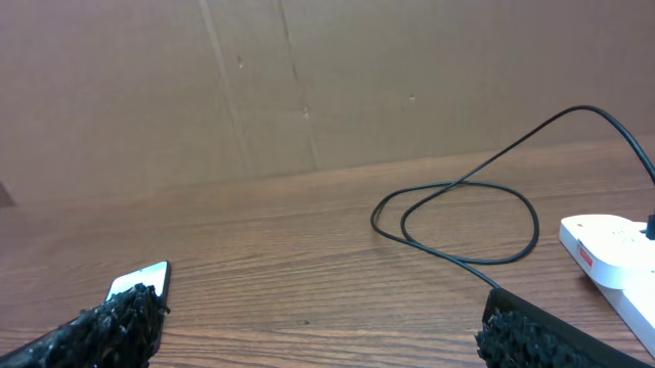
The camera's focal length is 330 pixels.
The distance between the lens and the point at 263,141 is 66.0cm.
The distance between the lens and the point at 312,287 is 36.6cm.
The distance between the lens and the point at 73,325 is 6.8cm.
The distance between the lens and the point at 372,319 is 31.1cm.
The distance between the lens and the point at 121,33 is 62.1cm.
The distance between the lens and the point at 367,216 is 47.4cm.
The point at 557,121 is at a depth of 54.2cm.
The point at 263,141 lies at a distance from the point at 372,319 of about 44.0cm.
